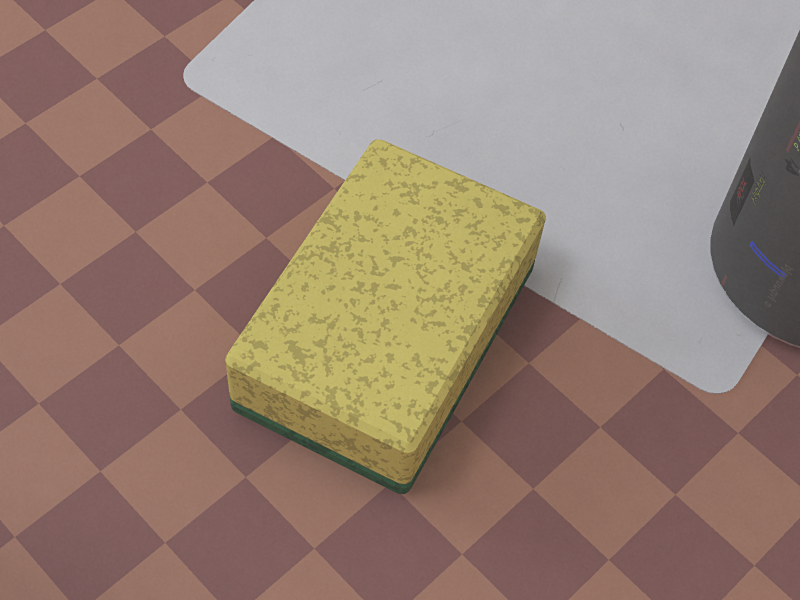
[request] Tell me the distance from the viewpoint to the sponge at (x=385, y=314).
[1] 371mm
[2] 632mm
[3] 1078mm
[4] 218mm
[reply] [1]
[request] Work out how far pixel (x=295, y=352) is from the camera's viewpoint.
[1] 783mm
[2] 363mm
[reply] [2]
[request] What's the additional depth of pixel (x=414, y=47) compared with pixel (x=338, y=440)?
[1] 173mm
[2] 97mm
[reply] [2]
